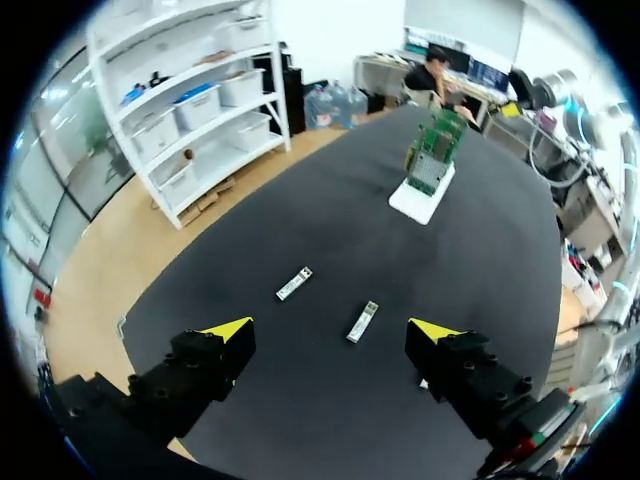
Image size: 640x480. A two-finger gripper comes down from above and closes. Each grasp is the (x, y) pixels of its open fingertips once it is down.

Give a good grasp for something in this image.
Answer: [[350, 315], [374, 329]]

